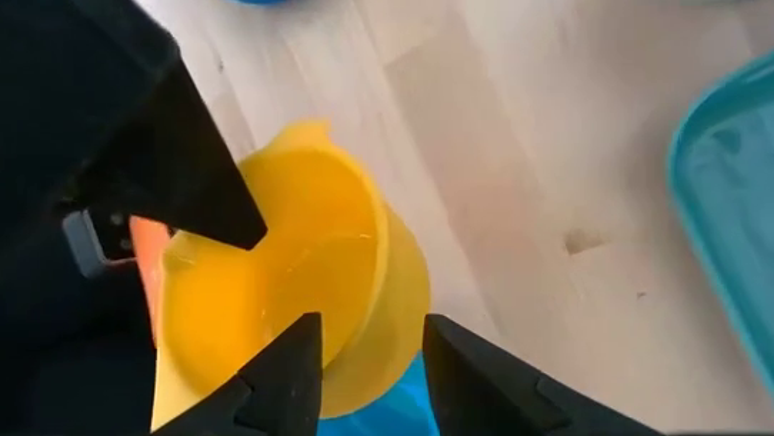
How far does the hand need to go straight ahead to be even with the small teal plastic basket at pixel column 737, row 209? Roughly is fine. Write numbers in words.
nine centimetres
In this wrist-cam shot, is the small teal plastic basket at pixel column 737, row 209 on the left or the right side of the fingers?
right
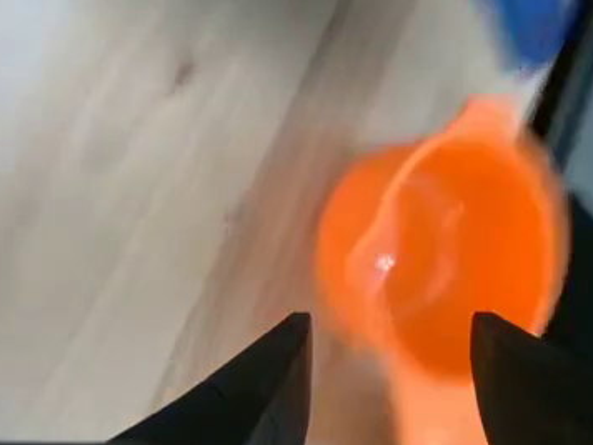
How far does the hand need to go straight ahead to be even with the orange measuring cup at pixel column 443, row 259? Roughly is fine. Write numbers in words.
seven centimetres
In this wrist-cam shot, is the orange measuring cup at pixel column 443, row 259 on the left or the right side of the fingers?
right
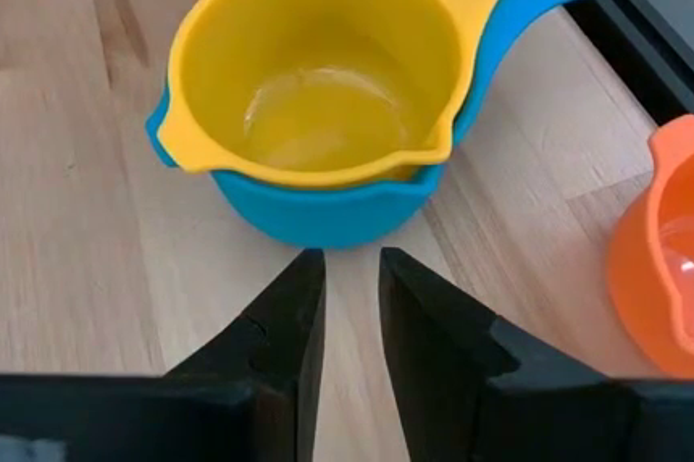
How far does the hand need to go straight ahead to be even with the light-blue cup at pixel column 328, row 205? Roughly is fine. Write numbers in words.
two centimetres
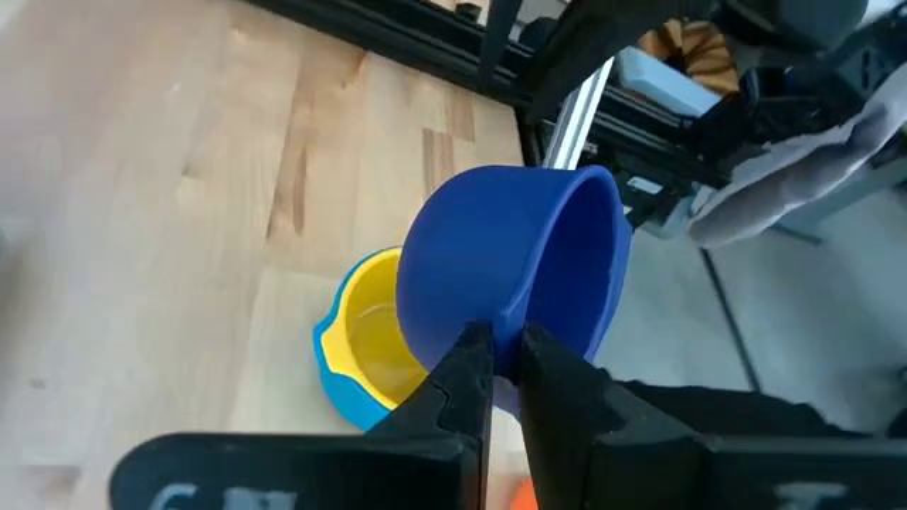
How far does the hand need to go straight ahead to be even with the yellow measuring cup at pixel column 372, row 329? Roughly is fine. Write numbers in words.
eleven centimetres
